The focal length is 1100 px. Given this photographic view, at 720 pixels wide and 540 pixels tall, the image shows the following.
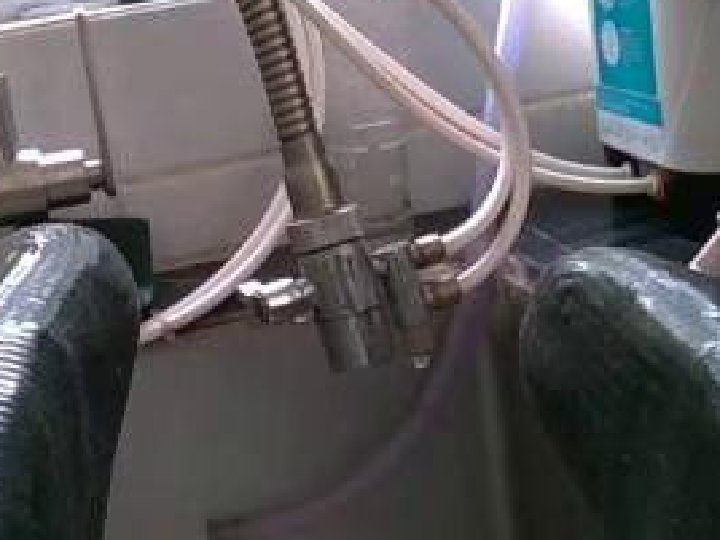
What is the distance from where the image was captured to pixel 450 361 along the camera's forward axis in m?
0.488

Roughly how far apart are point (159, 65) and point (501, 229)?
7.58 inches

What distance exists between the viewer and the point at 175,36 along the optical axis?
0.488 meters

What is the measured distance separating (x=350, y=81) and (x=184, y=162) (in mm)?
87

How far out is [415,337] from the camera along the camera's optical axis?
35.8cm

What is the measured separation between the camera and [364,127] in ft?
1.606

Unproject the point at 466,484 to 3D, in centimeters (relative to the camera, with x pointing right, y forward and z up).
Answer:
(4.8, 51.2, -9.9)

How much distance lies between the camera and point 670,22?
41.9 centimetres

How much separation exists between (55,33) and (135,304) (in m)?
0.379

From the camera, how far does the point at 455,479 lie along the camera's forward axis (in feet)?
1.671

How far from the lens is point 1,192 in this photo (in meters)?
0.432

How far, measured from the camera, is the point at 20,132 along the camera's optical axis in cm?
45.1

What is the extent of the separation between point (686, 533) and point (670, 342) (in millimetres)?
14

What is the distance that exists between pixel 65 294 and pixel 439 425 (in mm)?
424

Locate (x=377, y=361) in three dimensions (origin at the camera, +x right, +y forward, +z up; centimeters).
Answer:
(0.5, 34.8, -2.8)

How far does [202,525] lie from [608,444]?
413 mm

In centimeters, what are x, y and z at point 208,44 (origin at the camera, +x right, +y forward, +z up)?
(-7.1, 49.4, 10.6)

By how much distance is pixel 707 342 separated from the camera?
79 millimetres
